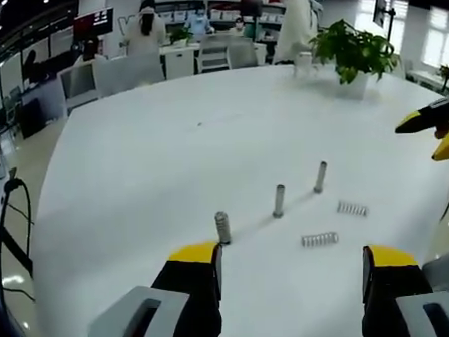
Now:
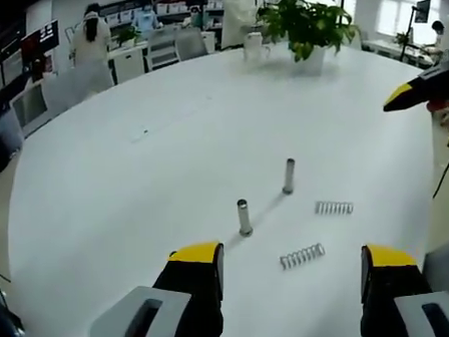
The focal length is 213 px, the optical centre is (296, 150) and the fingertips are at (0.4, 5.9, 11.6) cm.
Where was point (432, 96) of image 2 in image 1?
[438, 124]
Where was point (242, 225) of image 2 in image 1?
[275, 207]
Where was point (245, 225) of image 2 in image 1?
[278, 207]
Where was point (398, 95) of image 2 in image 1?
[408, 120]
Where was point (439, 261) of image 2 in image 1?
[437, 266]
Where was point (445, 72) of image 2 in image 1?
out of view
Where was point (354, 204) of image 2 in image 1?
[369, 208]
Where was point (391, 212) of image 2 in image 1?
[400, 221]
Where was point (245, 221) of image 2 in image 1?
[279, 203]
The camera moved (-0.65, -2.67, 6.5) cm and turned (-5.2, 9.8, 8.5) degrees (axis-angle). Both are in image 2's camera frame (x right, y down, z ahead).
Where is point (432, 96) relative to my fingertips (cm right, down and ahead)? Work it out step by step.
Same point in image 1: (438, 124)
Lens distortion: too large to triangulate
Depth by eye: about 22.7 cm
Right of the camera: about 17.6 cm
Down from the camera: about -7.0 cm
From the fingertips = (right, down, depth) - fingertips = (17.6, -7.0, 22.7) - (0.4, 5.9, 11.6) = (17.2, -12.9, 11.1) cm
If I closed now, would that point be between the fingertips? no
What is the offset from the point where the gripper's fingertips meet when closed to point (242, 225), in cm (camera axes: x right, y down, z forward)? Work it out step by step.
Same point in image 1: (275, 207)
Lens distortion: too large to triangulate
Depth by eye: about 23.3 cm
Right of the camera: about -6.3 cm
Down from the camera: about 8.7 cm
From the fingertips = (right, down, depth) - fingertips = (-6.3, 8.7, 23.3) - (0.4, 5.9, 11.6) = (-6.7, 2.8, 11.7) cm
If I closed now, would that point be between the fingertips? no
